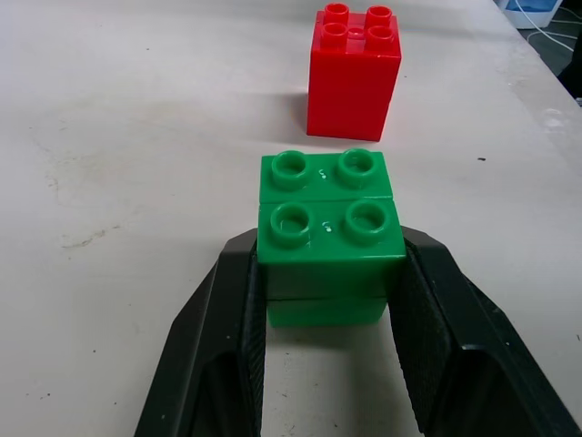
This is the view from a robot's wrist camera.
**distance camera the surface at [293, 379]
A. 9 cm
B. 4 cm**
A.

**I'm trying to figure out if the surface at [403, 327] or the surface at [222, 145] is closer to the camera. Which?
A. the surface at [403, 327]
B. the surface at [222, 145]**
A.

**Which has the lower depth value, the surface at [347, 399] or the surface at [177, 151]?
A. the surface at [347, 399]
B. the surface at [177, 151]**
A.

